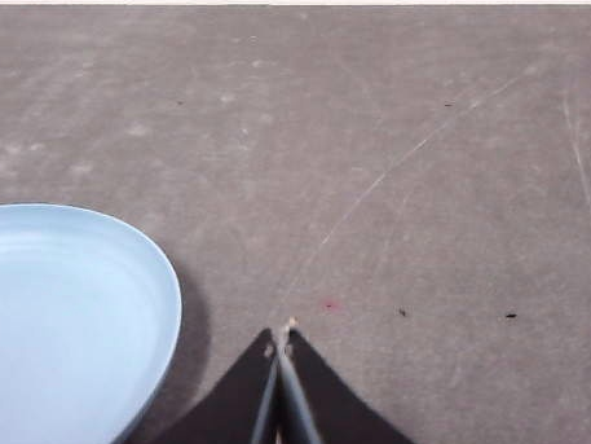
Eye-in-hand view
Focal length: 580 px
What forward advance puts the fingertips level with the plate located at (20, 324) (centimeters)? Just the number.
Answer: 14
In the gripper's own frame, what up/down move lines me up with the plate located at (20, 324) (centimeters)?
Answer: down by 8
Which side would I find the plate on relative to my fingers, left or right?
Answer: left
